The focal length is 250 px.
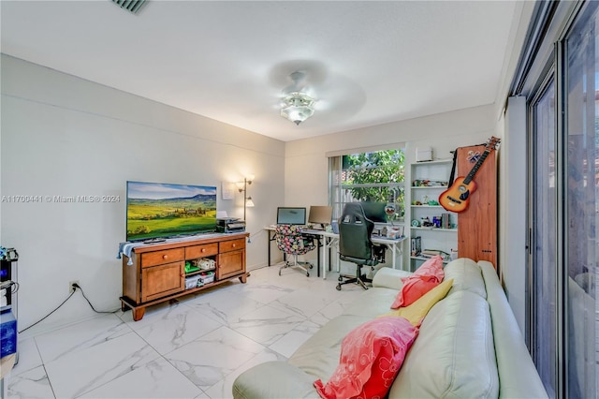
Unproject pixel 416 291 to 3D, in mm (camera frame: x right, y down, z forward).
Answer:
(829, 651, 1741)

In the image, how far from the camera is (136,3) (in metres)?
1.57

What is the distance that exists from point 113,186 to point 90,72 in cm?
118

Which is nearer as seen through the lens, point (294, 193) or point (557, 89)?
point (557, 89)

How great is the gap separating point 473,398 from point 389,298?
154 cm

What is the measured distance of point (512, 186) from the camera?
1.85 m

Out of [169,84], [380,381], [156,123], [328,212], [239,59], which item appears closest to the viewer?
[380,381]

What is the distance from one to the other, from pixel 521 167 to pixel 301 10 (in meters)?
1.93

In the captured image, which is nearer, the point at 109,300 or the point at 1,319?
the point at 1,319

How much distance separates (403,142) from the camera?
3.80 meters

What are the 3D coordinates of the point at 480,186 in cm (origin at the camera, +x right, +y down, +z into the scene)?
(178, -12, 242)

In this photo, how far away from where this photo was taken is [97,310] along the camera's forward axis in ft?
8.80

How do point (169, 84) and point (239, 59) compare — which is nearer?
point (239, 59)

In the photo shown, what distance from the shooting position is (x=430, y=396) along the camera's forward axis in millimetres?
698

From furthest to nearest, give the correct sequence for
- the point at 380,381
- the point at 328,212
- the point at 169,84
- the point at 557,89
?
the point at 328,212
the point at 169,84
the point at 557,89
the point at 380,381

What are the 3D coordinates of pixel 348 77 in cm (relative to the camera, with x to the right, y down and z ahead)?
(49, -123, 247)

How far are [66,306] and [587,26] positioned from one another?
4.14 metres

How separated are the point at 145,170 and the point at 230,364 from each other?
2444 mm

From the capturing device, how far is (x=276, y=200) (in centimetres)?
498

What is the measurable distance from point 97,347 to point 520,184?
12.0 ft

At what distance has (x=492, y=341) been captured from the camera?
0.91 meters

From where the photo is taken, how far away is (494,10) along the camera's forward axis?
160 centimetres

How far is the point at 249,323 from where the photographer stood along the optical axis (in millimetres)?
2545
